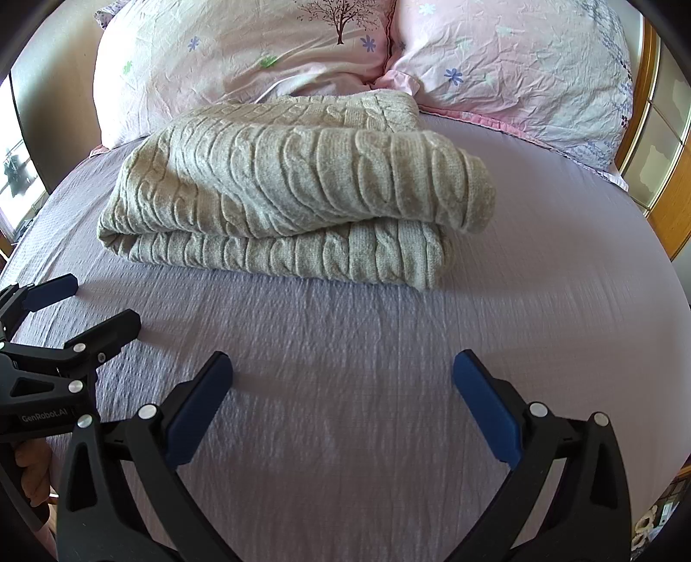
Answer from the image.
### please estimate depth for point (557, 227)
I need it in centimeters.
18 cm.

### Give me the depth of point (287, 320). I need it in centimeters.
13 cm.

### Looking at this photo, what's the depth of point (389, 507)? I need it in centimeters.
8 cm.

